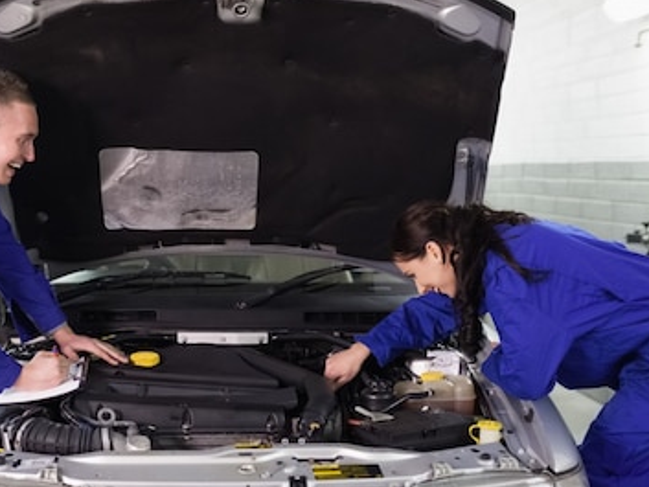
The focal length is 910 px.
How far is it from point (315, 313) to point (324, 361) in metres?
0.17

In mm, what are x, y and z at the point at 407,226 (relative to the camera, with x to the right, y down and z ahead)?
(207, -42, 2329)

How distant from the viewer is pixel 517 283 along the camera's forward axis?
7.51 feet

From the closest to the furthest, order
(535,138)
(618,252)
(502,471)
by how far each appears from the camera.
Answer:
(502,471), (618,252), (535,138)

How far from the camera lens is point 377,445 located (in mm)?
2279

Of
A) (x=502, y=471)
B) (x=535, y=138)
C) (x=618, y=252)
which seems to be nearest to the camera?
(x=502, y=471)

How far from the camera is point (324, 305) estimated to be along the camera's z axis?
2.83 meters

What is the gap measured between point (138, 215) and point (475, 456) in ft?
4.42

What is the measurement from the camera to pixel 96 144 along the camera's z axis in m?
2.74

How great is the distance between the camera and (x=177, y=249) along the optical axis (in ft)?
9.73

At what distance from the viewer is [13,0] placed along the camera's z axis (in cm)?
233

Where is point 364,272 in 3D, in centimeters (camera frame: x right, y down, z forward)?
(14, 10, 318)

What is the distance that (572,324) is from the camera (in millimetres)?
2363

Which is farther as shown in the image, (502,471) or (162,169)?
(162,169)

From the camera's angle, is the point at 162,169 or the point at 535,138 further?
the point at 535,138

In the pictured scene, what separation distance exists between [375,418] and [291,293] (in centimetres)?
61

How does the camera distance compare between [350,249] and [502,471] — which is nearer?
[502,471]

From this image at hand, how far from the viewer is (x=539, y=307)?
2292 millimetres

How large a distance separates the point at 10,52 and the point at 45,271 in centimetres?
79

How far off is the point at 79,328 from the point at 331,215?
0.88 m

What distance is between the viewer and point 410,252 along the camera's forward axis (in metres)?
2.33

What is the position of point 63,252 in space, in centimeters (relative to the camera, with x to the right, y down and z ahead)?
(-86, 3, 295)

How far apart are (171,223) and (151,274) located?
19 centimetres
